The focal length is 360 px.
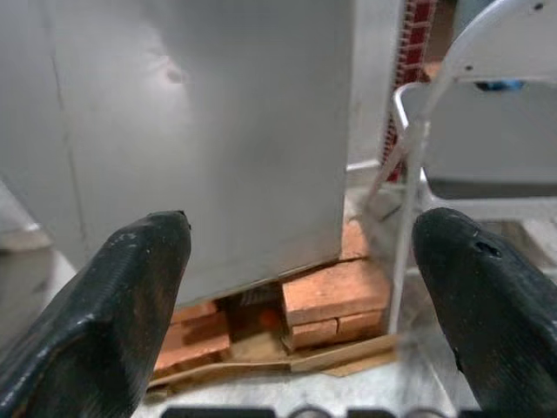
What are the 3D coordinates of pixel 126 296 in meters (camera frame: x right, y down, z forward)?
(-0.027, 0.015, 0.063)

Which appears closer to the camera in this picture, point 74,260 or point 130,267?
point 130,267

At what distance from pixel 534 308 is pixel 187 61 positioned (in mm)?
409

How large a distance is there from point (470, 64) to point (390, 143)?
2.101ft

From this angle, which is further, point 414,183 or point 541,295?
point 414,183

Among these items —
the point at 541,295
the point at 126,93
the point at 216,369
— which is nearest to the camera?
the point at 541,295

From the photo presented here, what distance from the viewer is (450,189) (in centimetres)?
56.5

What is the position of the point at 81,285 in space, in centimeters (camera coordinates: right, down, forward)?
(-3.5, 1.3, 6.3)

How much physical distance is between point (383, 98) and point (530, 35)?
60.2cm

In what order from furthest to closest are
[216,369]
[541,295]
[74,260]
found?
[216,369]
[74,260]
[541,295]

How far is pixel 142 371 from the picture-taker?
0.07 m

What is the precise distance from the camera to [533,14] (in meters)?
0.35

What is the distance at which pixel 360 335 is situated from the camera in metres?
0.79

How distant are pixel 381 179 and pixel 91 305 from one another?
0.79 meters

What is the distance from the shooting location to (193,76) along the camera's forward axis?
408 millimetres

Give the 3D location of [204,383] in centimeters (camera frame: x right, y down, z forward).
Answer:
(-17.7, 40.5, 82.8)

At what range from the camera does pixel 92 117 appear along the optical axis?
0.41 m

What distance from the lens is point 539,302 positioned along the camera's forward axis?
6.1cm

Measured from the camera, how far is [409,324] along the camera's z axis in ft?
2.87

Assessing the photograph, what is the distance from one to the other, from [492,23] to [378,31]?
0.54 meters

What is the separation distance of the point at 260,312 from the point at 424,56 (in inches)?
30.38

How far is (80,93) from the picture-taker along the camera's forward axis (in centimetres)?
38.6
